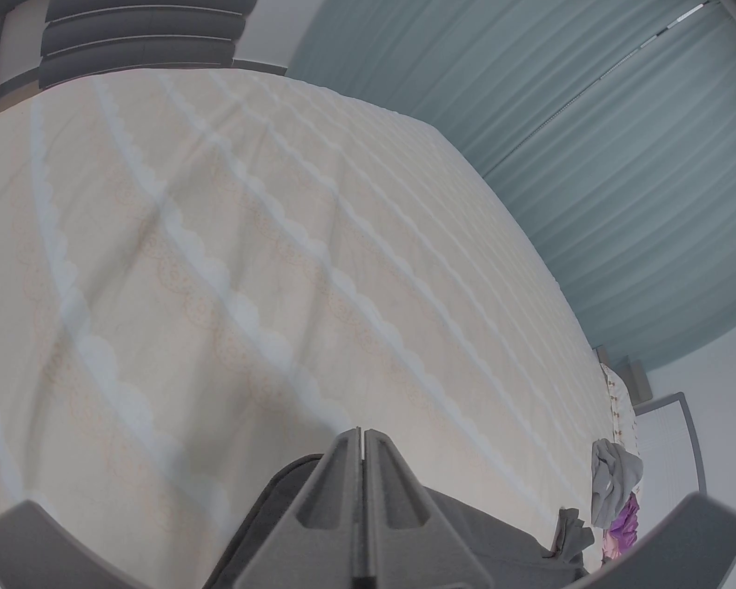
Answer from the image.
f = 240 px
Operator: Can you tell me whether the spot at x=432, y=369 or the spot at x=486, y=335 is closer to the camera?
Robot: spot at x=432, y=369
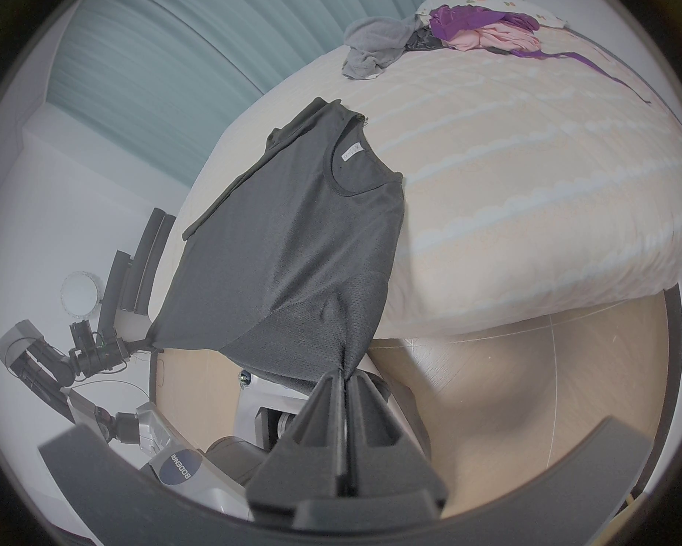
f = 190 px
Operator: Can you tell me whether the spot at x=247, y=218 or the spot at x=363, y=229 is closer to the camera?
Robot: spot at x=363, y=229
